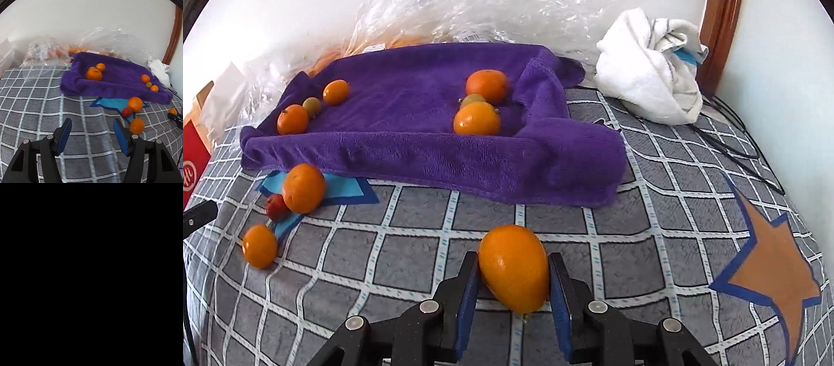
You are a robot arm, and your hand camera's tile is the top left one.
[request] Is the separation between the smaller orange at <137, 126> and the camera under 10 in? (Y/N)
[reply] Y.
[request] is the surface at <160, 124> further away than 3 in from cam
(Y/N)
[reply] Y.
[request] If I'm looking through this camera, how far away is the surface at <115, 53> (inches)? No need to be exact.
[reply] About 16 in.
[request] How far into the scene is the surface at <38, 129>, counting from the camera (inches)? No need to be exact.
[reply] About 5 in.
